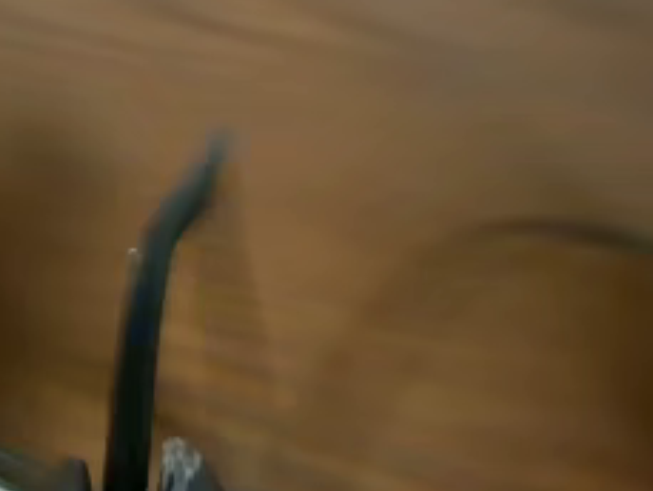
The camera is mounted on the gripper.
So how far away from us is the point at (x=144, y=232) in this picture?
Roughly 38.6 centimeters.
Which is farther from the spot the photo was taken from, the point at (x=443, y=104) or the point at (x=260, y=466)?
Farther: the point at (x=443, y=104)
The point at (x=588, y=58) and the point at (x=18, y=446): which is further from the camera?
The farther one is the point at (x=588, y=58).
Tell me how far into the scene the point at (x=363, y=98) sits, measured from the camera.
40.7 centimeters.
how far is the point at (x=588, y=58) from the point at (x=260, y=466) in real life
It's about 21.1 centimeters.
